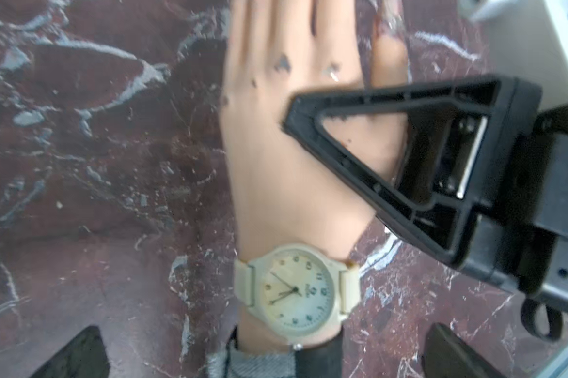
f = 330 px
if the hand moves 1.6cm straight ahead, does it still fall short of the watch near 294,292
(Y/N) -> Y
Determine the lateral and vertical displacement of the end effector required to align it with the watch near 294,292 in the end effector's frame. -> Shift 1.3cm to the right and 2.1cm down.
